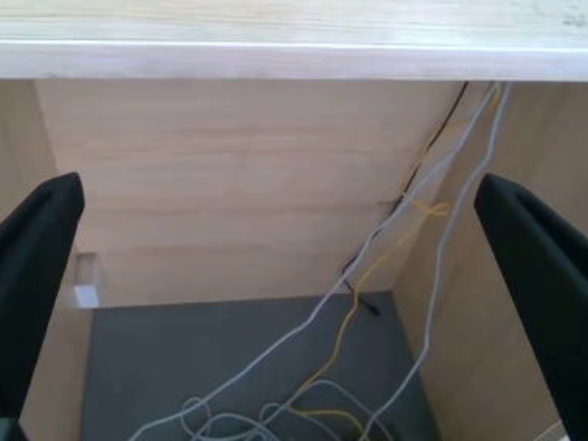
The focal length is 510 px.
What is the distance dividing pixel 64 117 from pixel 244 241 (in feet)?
1.48

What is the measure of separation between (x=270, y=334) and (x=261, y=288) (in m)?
0.11

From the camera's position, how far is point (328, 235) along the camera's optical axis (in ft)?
3.63

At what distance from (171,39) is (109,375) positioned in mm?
1011

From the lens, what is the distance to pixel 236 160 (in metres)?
0.90

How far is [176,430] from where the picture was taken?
1.03 meters

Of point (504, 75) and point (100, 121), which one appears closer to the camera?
point (504, 75)

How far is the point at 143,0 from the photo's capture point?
0.25m

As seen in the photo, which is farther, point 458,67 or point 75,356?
point 75,356

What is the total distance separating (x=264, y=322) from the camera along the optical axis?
3.965 ft

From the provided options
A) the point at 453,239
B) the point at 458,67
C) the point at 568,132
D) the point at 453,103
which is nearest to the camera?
the point at 458,67

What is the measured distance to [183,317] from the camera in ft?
3.89

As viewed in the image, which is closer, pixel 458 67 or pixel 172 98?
pixel 458 67

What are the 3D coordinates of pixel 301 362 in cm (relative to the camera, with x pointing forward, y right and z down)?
(116.0, 1.5, 31.9)

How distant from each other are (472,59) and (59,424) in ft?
2.96

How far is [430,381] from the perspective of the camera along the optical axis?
1156 millimetres

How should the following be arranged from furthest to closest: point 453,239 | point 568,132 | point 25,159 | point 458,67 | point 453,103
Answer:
point 453,239 → point 453,103 → point 568,132 → point 25,159 → point 458,67

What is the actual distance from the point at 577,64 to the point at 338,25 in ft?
0.41

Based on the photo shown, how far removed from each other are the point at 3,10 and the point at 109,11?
0.05 metres

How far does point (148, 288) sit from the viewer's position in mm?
1129

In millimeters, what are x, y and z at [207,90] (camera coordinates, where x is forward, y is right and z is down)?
(780, -136, -202)

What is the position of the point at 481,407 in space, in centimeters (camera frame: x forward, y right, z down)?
(98.6, 34.5, 34.6)

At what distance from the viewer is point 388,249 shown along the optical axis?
1.17 metres
